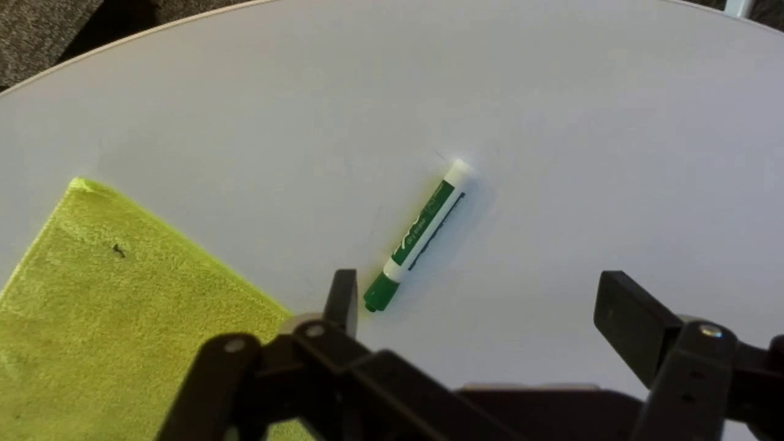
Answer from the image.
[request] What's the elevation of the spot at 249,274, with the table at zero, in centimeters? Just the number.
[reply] 0.0
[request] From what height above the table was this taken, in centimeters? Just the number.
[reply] 29.8
